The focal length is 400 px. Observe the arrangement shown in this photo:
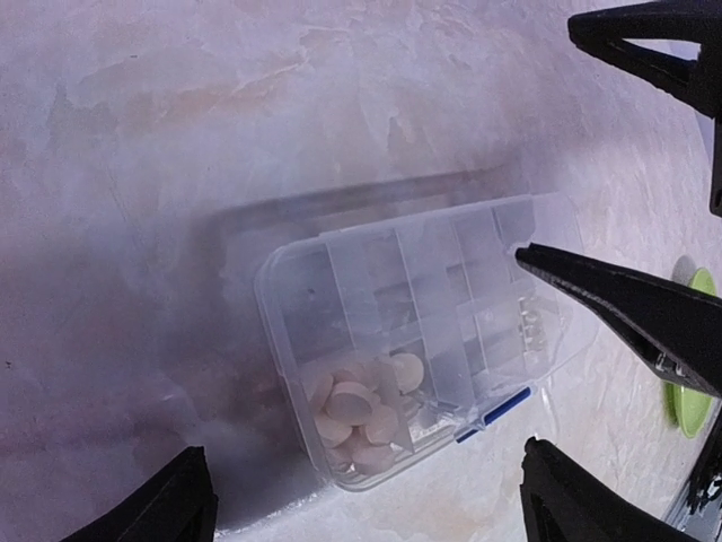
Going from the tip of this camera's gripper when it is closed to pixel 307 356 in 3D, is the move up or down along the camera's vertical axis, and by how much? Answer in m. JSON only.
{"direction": "up", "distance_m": 0.026}

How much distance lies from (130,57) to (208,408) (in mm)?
105

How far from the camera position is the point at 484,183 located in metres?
0.154

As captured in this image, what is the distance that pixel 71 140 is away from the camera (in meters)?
0.085

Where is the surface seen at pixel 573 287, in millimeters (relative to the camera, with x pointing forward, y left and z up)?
(108, -63, -5)

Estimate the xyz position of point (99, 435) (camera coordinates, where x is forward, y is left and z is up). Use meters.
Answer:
(0.084, 0.070, -0.043)

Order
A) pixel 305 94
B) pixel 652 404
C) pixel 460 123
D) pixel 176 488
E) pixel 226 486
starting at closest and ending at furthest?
pixel 176 488
pixel 226 486
pixel 305 94
pixel 460 123
pixel 652 404

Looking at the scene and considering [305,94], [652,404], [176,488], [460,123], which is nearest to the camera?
[176,488]

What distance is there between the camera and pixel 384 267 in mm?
128

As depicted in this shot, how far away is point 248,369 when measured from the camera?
0.347 ft

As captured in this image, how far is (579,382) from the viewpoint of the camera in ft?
0.584

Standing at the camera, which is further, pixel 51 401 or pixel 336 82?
pixel 336 82

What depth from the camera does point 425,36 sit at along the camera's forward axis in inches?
5.78

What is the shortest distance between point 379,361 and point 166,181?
3.23 inches

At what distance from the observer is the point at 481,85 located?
0.160 metres

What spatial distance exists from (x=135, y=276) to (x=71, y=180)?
3.3cm

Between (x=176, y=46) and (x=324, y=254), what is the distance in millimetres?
81

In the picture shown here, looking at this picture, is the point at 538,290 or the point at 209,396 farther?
the point at 538,290

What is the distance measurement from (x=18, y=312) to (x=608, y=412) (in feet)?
0.889

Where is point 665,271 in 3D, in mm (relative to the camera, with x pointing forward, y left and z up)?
(247, -235, 0)

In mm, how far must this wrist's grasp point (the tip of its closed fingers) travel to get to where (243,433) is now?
36

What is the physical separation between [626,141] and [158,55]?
286 mm

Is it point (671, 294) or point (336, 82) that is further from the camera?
point (336, 82)

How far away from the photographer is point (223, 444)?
10.0 centimetres

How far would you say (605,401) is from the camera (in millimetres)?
191

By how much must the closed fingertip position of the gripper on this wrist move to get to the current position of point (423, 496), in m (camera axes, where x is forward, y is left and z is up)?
(0.035, -0.021, -0.031)

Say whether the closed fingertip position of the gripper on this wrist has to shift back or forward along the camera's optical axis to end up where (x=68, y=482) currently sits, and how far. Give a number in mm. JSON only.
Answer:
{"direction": "back", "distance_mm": 17}
